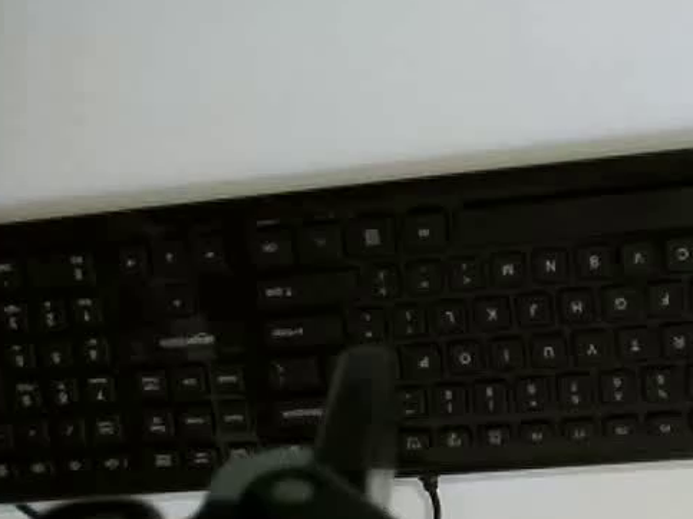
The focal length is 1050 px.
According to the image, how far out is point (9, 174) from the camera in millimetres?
531

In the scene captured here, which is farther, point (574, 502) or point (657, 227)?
point (574, 502)

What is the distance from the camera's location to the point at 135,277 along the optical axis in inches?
19.87

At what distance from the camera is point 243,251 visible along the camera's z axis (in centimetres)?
49.1

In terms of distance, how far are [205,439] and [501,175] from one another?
0.617 feet

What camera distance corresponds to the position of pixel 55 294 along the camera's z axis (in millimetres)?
520

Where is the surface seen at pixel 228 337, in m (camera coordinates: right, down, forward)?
(-0.053, 0.036, 0.496)

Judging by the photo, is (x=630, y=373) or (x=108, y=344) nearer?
(x=630, y=373)

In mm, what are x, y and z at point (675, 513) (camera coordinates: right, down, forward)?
(155, 121, 482)

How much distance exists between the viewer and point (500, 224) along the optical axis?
455mm

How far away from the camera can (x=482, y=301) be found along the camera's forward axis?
0.46 metres

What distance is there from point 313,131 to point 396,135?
3.9 cm

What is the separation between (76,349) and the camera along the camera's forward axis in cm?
52.1

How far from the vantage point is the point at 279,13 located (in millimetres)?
480

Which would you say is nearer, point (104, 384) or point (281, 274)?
point (281, 274)

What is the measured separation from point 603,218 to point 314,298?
5.30 inches

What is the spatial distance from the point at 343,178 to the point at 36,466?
21.0 cm

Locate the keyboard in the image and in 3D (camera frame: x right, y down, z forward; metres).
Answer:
(434,320), at (0.040, 0.027, 0.468)
